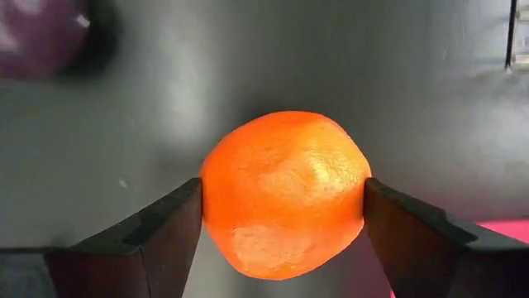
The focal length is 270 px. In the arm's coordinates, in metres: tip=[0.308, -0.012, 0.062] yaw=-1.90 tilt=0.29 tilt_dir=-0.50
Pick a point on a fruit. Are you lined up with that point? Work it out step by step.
Fruit: at (285, 172)
Going straight down, the gripper lands at: (289, 193)
Gap right in the picture ≈ -0.004 m
Gap up in the picture ≈ 0.011 m
Picture right, in the arm's axes = (cos(yaw), sin(yaw)) = (cos(-1.90), sin(-1.90)) = (-0.323, -0.946)
Picture up, in the arm's axes = (-sin(yaw), cos(yaw)) = (0.946, -0.323)
Move = gap right × picture right + gap up × picture up = -0.004 × (-0.323, -0.946) + 0.011 × (0.946, -0.323) = (0.012, 0.000) m
Goal = tip + move = (0.308, -0.012) + (0.012, 0.000) = (0.320, -0.012) m
Distance to move = √(0.012² + 0.000²) = 0.012 m
Lined up (within 0.02 m)? 0.012 < 0.02, so yes
